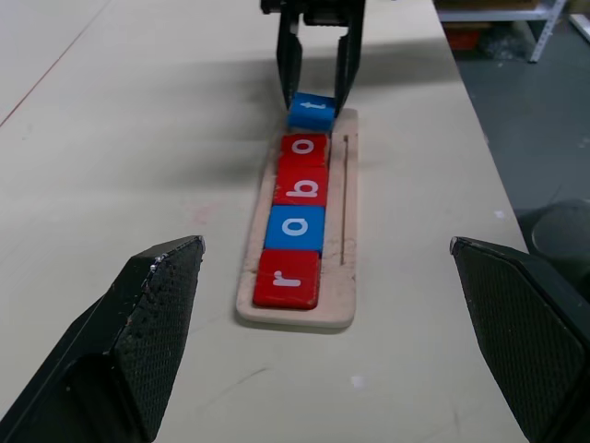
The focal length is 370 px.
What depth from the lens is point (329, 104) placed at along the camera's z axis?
0.797 feet

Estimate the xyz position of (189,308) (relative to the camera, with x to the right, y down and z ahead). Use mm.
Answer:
(-26, 21, 89)

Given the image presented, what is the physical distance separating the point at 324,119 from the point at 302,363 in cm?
15.2

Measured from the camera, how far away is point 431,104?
281 mm

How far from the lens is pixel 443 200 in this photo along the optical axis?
22.0cm

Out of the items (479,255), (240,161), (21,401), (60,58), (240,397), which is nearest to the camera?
(21,401)

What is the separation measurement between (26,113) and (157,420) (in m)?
0.34

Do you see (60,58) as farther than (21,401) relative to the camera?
Yes

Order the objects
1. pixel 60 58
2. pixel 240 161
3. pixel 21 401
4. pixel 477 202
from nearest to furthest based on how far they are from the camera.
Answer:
pixel 21 401 < pixel 477 202 < pixel 240 161 < pixel 60 58

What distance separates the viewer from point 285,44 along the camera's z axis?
0.787ft

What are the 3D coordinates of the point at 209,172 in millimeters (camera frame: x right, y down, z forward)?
(-57, -35, 246)

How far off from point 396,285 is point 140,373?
14.6 centimetres

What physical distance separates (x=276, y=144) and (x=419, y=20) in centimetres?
24.2

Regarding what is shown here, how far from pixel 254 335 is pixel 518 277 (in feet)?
0.42

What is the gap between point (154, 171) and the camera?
25.0 cm

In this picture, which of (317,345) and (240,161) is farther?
(240,161)

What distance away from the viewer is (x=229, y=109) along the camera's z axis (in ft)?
0.95

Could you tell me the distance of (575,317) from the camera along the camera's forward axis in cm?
6.0

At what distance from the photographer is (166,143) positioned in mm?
268

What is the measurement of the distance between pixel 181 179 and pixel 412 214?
0.15m

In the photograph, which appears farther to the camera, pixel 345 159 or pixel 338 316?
pixel 345 159

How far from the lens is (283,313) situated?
177 mm

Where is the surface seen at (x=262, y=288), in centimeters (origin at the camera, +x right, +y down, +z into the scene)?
(-1.6, 3.2, 18.1)
